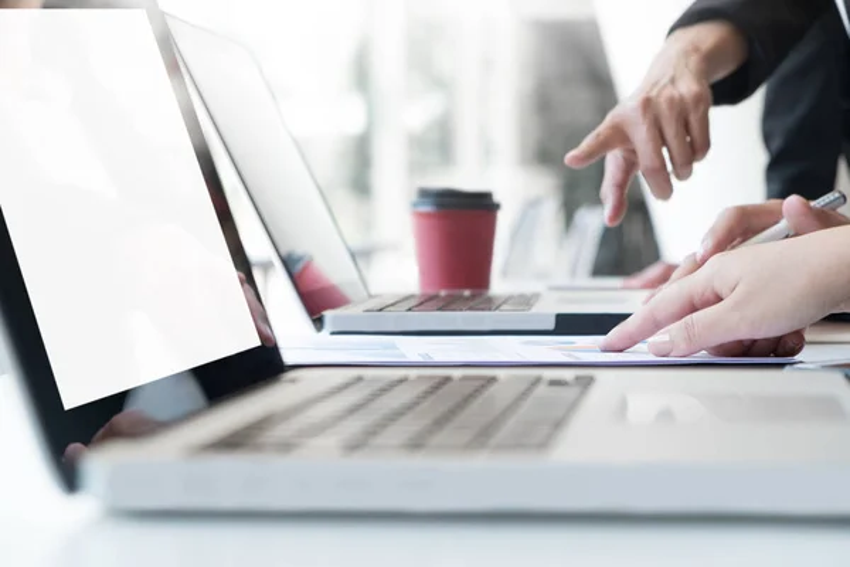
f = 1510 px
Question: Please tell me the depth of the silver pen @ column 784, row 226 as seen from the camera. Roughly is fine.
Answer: 80 cm

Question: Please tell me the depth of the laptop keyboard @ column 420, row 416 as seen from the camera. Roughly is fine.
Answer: 54 cm

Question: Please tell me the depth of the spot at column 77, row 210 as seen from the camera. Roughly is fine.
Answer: 58 cm

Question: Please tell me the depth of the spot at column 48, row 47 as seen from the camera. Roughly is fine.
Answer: 59 cm

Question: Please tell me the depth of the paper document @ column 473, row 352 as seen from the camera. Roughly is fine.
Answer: 73 cm

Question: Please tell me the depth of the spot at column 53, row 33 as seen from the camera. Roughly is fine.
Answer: 60 cm

